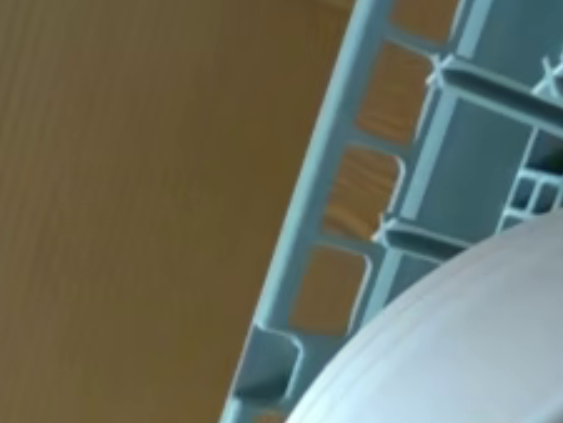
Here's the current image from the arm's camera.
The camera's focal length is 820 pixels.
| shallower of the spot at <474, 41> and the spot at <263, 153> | The spot at <474, 41>. |
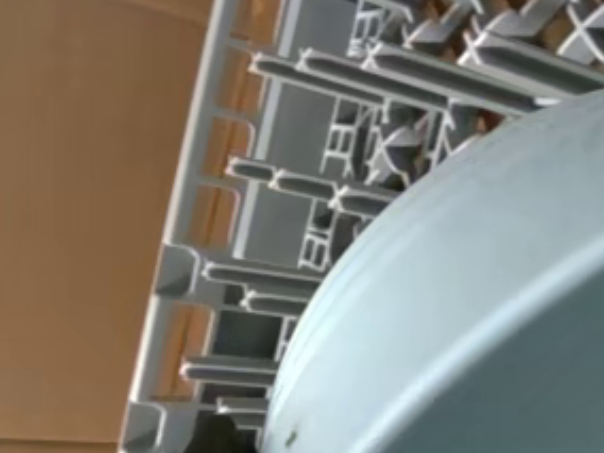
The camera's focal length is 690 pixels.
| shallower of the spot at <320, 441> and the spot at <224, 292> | The spot at <320, 441>. |
